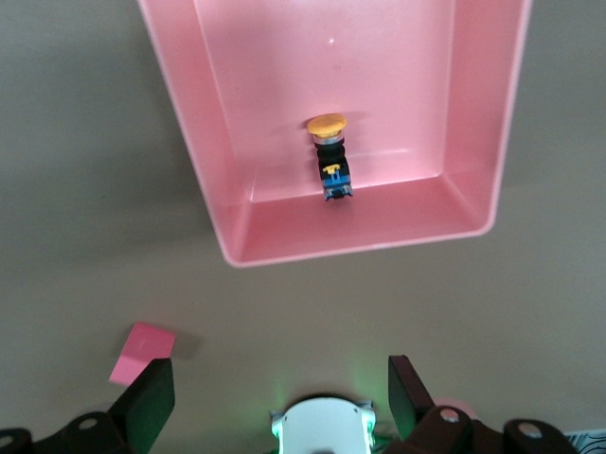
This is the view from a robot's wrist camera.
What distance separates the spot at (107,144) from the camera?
That's 370 mm.

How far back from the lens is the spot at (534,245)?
About 455 mm from the camera.

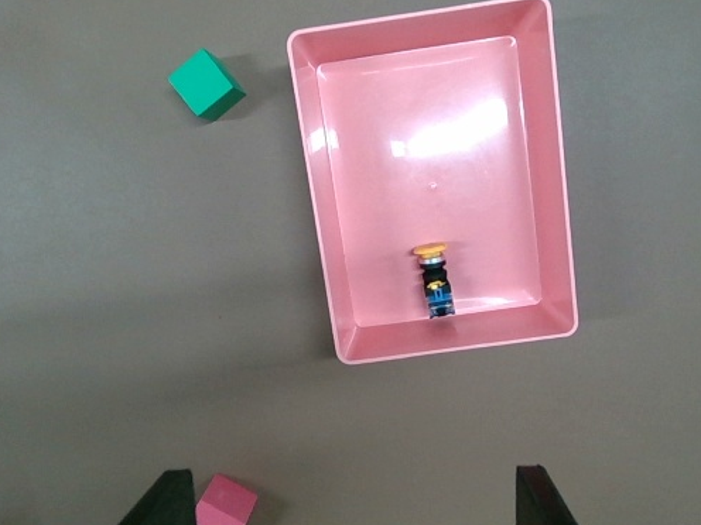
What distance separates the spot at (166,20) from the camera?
That's 608 mm.

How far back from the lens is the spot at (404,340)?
About 572 mm from the camera.

